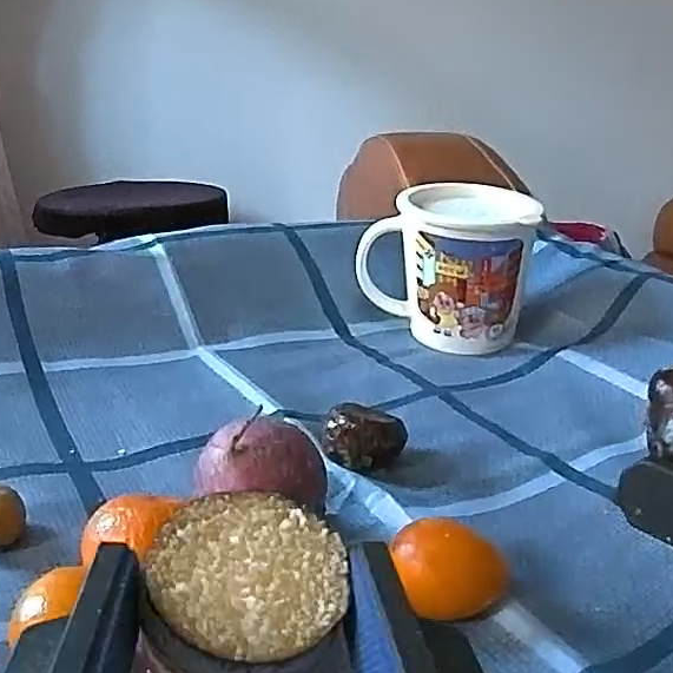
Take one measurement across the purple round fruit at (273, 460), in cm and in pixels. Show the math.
Physical size ~ 4.4 cm
Endpoints: (202, 449), (326, 469)
Size in the image = sqrt((326 - 202)**2 + (469 - 449)**2) = 126 px
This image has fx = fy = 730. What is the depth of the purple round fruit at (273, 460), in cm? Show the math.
Distance = focal length * physical size / size in the image = 730 * 4.4 / 126 = 25.5 cm
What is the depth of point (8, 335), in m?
0.421
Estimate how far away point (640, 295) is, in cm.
43.6
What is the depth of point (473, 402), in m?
0.390
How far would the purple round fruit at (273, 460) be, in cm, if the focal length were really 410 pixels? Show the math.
Distance = focal length * physical size / size in the image = 410 * 4.4 / 126 = 14.3 cm
